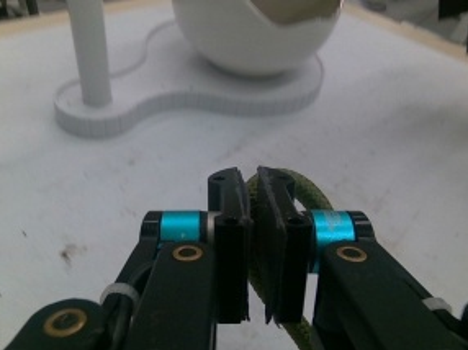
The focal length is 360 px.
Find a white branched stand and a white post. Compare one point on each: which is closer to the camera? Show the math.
White branched stand: pixel (171, 79), depth ≈ 28.5 cm
White post: pixel (92, 23), depth ≈ 21.1 cm
Compare the depths: 21.1 < 28.5
Closer to the camera: white post
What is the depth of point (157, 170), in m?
0.230
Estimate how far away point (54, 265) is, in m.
0.174
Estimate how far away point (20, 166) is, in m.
0.217
